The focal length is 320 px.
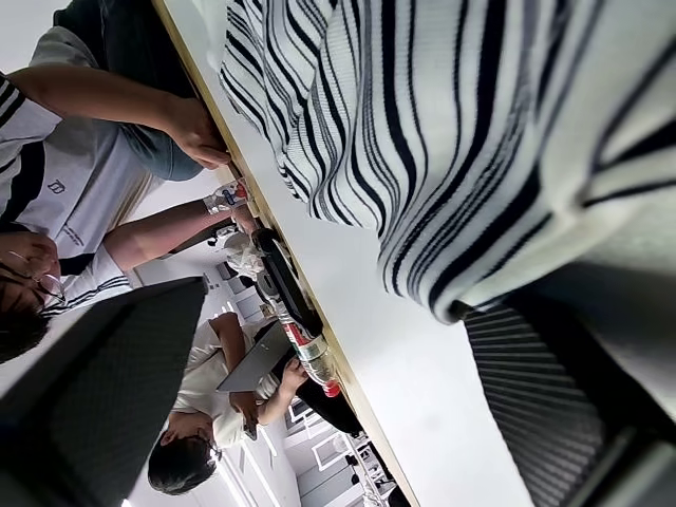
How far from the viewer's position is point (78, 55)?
0.653 m

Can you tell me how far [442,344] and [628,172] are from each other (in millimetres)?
91

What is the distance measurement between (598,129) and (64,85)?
2.642ft

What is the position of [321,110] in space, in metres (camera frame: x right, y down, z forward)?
(-0.006, -0.057, 0.113)

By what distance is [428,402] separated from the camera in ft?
0.601

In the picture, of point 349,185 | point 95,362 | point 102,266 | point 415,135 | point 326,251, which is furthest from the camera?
point 102,266

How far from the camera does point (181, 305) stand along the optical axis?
8.4 centimetres

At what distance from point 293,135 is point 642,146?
0.425 feet

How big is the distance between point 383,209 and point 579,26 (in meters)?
0.064

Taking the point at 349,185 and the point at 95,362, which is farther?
the point at 349,185

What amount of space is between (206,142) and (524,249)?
24.95 inches

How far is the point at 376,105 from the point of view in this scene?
0.084m

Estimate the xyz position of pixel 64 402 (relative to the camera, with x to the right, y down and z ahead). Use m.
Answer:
(-0.042, 0.020, 0.049)

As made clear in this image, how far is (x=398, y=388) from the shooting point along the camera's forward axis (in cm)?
23.1

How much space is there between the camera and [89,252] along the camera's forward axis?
32.12 inches

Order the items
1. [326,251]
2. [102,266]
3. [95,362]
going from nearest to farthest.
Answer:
1. [95,362]
2. [326,251]
3. [102,266]

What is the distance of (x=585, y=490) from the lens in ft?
0.162

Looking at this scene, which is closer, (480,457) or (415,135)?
(415,135)

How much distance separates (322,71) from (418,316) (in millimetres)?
96

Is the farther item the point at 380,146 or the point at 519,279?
the point at 380,146

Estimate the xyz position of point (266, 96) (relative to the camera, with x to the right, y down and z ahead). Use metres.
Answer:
(-0.036, -0.087, 0.159)

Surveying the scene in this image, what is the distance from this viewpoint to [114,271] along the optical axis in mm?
844

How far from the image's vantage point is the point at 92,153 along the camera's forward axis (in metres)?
0.745
